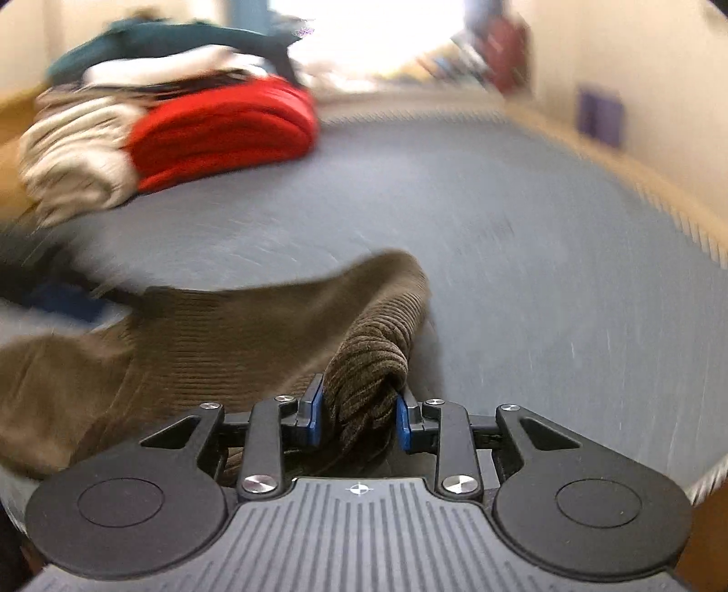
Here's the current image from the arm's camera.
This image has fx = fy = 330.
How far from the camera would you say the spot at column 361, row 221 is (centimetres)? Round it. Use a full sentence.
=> Along the camera's viewing axis, the spot at column 361, row 221 is 53 centimetres out.
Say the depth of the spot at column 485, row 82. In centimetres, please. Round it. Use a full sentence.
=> By my estimate, the spot at column 485, row 82 is 133 centimetres from the camera.
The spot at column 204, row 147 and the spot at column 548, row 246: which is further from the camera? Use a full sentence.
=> For the spot at column 204, row 147 versus the spot at column 548, row 246, the deeper object is the spot at column 204, row 147.
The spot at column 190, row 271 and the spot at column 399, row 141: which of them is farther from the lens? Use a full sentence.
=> Of the spot at column 190, row 271 and the spot at column 399, row 141, the camera is farther from the spot at column 399, row 141.
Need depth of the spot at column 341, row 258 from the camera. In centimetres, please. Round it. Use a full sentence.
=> The scene depth at the spot at column 341, row 258 is 44 centimetres.
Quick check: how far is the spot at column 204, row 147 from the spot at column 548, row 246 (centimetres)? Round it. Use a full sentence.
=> distance from the spot at column 204, row 147 to the spot at column 548, row 246 is roughly 89 centimetres
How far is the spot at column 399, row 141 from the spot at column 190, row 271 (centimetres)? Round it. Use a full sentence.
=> The straight-line distance between the spot at column 399, row 141 and the spot at column 190, row 271 is 82 centimetres.
